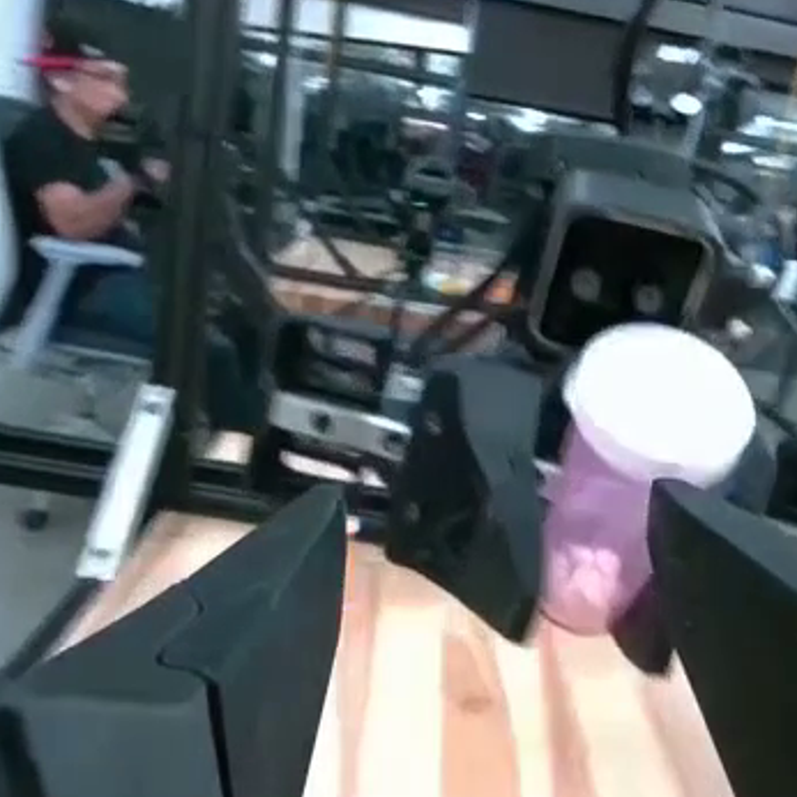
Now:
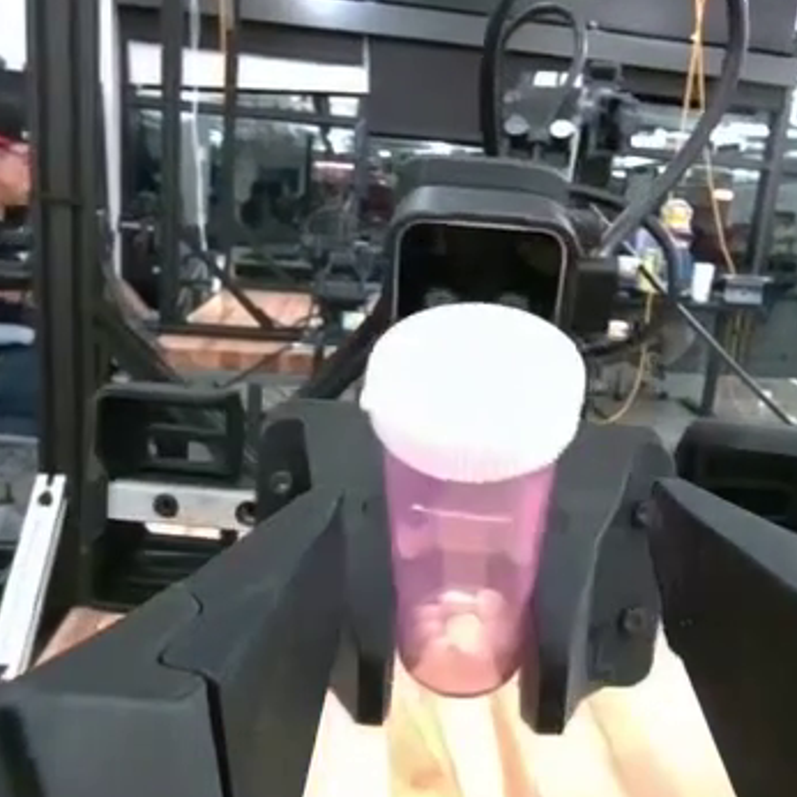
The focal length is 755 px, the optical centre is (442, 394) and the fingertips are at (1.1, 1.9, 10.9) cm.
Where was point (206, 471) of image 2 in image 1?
[354, 396]
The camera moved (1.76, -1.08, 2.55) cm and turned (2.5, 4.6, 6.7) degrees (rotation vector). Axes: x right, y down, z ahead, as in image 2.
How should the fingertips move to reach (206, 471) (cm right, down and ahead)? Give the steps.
In image 1: (354, 396)
Lens distortion: small
Without the rotation = (354, 396) rotated by (-2.5, -4.6, -6.7) degrees = (295, 443)
Parallax in x = 295 - 206 = 89 px
Pixels from centre = 295 - 442 = -147 px
Depth = (focal length · move right - pixels from centre · move ahead) / parallax = (755 · 1.76 - (-147) · 2.55) / 89 = (1328.8 - (-374.85)) / 89 = 1703.65 / 89 = 19.1 cm
Right of the camera = (x - centre x) · depth / focal length = (206 - 442) · 19.1 / 755 = -6.0 cm
Down from the camera = (y - centre y) · depth / focal length = (471 - 394) · 19.1 / 755 = 1.9 cm
Offset = (right, down, depth) - fingertips = (-6.0, 1.9, 19.1) - (1.1, 1.9, 10.9) = (-7.1, 0.0, 8.2) cm
Would the fingertips close on that exact spot? no
